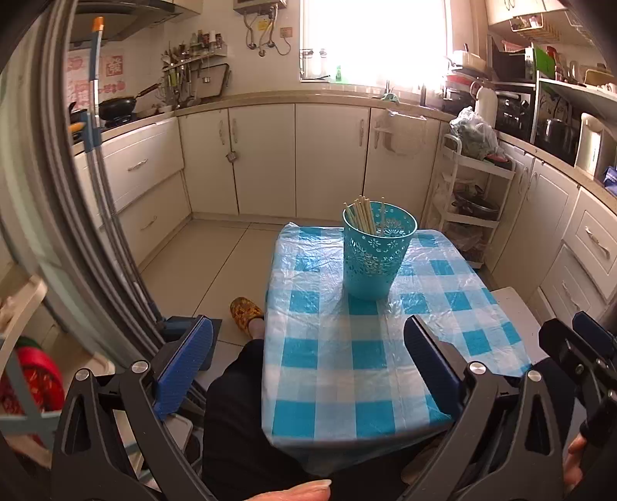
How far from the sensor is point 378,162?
111.5cm

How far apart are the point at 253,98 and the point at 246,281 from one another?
0.927 meters

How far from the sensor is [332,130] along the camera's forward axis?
1.070 metres

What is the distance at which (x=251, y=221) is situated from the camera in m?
1.472

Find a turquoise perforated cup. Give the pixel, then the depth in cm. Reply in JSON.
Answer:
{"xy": [376, 256], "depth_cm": 37.2}

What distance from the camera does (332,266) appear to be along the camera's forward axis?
529 millimetres

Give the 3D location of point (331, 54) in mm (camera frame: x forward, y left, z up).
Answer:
(1246, -170, 1377)

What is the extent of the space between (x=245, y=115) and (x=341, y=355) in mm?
1197

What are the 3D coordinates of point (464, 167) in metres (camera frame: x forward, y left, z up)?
(0.991, -0.825, 0.438)

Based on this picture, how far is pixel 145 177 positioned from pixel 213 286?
26.15 inches

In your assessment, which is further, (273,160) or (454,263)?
(273,160)

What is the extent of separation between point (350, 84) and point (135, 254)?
5.627ft

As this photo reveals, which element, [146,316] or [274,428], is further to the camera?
[146,316]

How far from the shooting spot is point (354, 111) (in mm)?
992

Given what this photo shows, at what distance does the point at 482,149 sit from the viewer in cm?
73.5

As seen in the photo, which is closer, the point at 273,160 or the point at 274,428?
the point at 274,428

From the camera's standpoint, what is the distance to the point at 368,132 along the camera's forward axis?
1.041 meters

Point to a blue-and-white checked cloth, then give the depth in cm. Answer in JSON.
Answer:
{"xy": [328, 366], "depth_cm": 33.4}

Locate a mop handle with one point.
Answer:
(95, 96)

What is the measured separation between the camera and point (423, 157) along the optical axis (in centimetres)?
105.0
